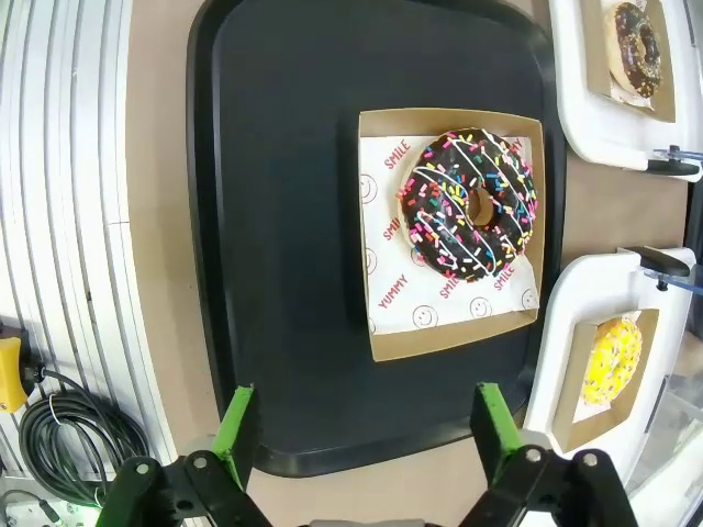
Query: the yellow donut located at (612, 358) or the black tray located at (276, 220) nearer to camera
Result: black tray
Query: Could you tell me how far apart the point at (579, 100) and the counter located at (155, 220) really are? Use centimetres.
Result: 31.9
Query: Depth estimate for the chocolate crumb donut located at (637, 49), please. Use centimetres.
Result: 25.0
